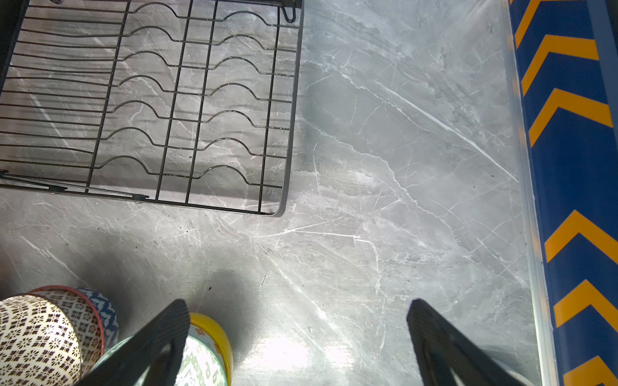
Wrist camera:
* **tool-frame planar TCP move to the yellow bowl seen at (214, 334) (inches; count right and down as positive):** [-3.4, +5.4]
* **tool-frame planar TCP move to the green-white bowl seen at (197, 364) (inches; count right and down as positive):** [-3.5, +5.0]
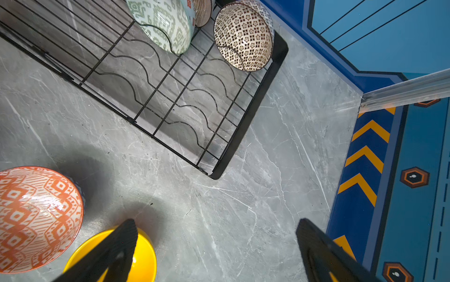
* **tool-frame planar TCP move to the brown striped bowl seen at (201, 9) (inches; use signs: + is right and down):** [-1.0, -5.7]
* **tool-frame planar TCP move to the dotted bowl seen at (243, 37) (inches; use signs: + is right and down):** [+2.2, -4.4]
